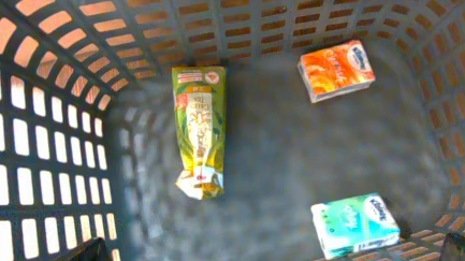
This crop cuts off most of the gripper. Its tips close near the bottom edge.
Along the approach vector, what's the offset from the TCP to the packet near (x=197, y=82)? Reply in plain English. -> Measured along the approach axis, the fingertips are short of the packet near (x=197, y=82) by 27.4 cm.
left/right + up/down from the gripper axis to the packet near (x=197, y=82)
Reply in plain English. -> To line the gripper up with the packet near (x=197, y=82) in its own frame, it should move 8.4 cm left and 4.0 cm down.
